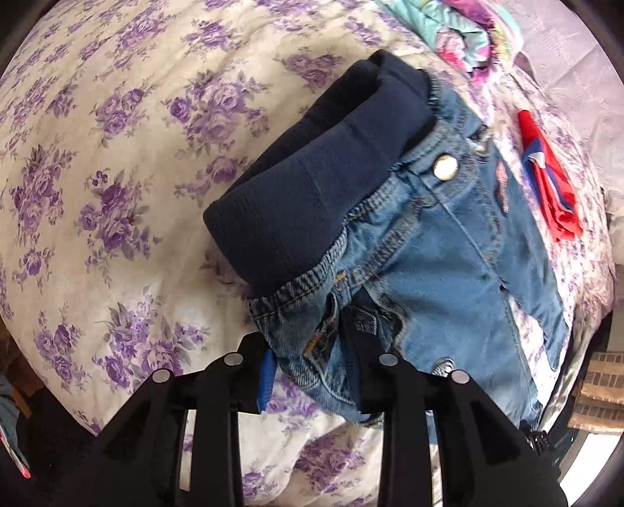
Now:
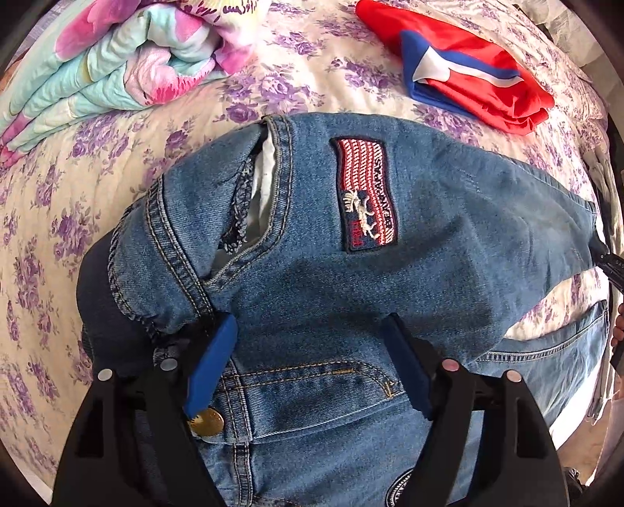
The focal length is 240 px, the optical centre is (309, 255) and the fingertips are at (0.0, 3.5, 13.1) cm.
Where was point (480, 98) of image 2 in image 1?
[548, 193]
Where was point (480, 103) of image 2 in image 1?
[547, 196]
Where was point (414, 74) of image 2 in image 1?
[532, 153]
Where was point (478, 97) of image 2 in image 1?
[548, 191]
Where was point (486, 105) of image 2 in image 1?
[549, 199]
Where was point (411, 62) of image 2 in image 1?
[532, 148]
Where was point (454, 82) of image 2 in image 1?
[544, 173]
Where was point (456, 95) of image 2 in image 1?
[540, 181]
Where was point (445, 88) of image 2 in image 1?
[538, 172]
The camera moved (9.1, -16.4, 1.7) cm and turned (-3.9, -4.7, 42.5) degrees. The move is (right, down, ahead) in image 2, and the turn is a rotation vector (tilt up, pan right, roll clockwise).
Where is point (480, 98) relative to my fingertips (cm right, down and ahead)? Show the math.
In image 1: (548, 193)
Lens distortion: too large to triangulate
Depth ≈ 14.7 cm
Right of the camera ≈ 16.4 cm
Down from the camera ≈ -15.0 cm
Offset = (right, down, depth) - fingertips = (16.4, -15.0, 14.7) - (0.0, 3.5, 13.1) = (16.4, -18.5, 1.6) cm
Is that point where the fingertips would close? no
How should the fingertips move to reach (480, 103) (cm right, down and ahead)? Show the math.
In image 1: (547, 196)
Lens distortion: too large to triangulate
Depth ≈ 15.2 cm
Right of the camera ≈ 16.7 cm
Down from the camera ≈ -14.9 cm
Offset = (right, down, depth) - fingertips = (16.7, -14.9, 15.2) - (0.0, 3.5, 13.1) = (16.7, -18.4, 2.1) cm
Is that point where the fingertips would close? no
